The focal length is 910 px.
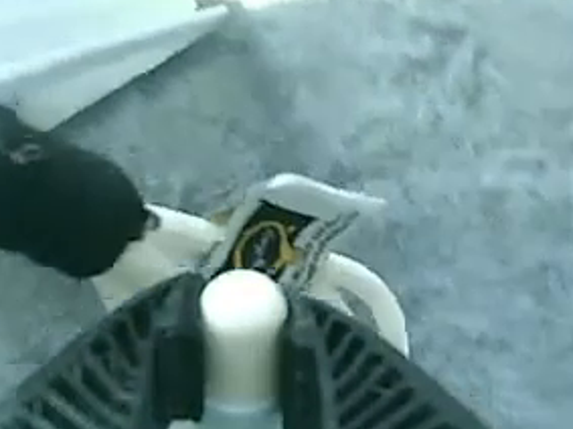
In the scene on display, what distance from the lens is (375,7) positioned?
25.1cm

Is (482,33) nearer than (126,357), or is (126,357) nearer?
(126,357)

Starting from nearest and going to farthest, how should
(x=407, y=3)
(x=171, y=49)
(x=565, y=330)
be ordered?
(x=565, y=330), (x=407, y=3), (x=171, y=49)

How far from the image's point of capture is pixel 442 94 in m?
0.24

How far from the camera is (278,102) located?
26.1 cm

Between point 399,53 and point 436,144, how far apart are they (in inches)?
1.09

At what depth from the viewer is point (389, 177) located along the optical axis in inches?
9.64

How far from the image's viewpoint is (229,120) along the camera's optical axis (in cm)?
26.7

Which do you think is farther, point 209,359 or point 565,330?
point 565,330

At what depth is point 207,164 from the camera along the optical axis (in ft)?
0.88

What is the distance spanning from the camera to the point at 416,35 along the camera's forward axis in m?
0.24

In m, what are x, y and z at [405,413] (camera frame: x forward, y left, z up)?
(0.102, -0.013, -0.022)

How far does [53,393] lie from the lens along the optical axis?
0.335 ft

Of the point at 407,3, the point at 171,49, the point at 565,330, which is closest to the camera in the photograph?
the point at 565,330

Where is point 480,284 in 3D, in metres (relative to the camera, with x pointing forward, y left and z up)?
(0.232, -0.049, -0.018)

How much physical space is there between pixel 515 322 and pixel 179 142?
0.365 ft

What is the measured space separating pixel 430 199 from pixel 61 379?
15.1cm

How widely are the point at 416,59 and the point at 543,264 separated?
0.06 meters

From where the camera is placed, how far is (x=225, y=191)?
265 mm

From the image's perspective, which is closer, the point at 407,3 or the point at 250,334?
the point at 250,334

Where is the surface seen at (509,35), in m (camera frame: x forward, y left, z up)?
(0.234, -0.058, 0.047)

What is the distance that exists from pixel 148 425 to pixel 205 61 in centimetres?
18.2

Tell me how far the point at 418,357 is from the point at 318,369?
5.00 inches
